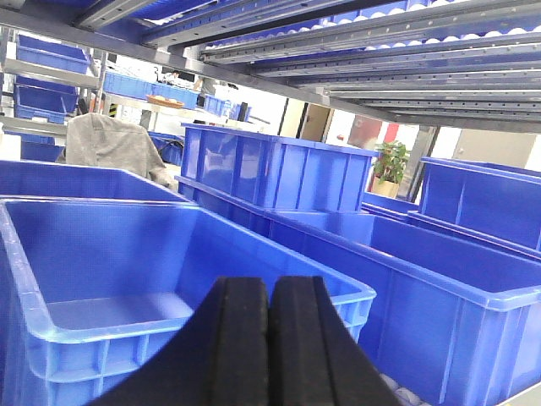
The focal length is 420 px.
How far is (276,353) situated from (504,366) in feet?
1.909

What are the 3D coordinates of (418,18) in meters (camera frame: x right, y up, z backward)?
(0.229, 0.243, -0.608)

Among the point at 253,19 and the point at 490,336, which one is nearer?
the point at 490,336

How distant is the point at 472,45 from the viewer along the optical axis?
69.1 cm

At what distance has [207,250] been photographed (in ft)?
2.222

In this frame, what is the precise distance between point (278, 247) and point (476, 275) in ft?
1.560

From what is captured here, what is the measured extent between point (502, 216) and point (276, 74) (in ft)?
2.174

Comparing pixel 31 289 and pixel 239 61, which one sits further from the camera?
pixel 239 61

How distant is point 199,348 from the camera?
84 millimetres

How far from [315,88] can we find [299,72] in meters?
0.229

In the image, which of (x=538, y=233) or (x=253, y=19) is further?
(x=538, y=233)

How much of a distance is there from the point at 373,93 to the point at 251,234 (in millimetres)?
786

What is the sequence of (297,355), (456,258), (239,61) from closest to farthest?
(297,355) < (456,258) < (239,61)

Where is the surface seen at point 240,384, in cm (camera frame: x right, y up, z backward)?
(-0.4, -3.5, -7.3)

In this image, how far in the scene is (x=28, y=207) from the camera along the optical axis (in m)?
0.585

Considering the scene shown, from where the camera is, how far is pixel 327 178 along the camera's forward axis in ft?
3.146

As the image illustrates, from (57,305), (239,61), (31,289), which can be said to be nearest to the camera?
(31,289)

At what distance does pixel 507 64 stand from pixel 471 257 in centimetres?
36.4

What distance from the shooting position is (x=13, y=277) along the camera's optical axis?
1.114 ft

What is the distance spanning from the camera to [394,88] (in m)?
1.091

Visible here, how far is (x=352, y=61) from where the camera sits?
91.8cm

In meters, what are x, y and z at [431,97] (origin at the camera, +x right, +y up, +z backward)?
(0.457, 0.236, -1.122)

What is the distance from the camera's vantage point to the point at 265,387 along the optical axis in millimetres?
74
